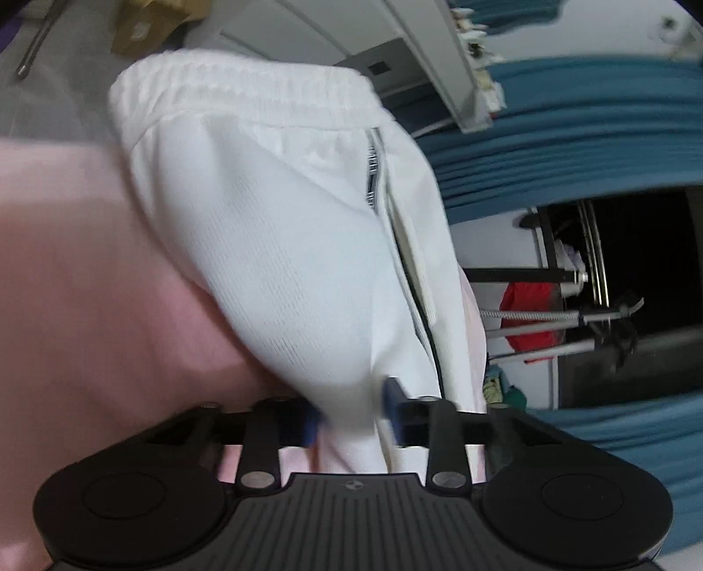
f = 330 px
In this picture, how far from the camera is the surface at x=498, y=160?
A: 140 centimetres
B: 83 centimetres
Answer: A
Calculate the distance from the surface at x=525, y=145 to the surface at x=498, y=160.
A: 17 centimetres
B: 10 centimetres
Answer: A
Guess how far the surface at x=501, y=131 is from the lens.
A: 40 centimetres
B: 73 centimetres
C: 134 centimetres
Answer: C
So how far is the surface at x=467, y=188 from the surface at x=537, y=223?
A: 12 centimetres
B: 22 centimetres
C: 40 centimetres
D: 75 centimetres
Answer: C
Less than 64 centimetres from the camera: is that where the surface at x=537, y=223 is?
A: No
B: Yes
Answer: A
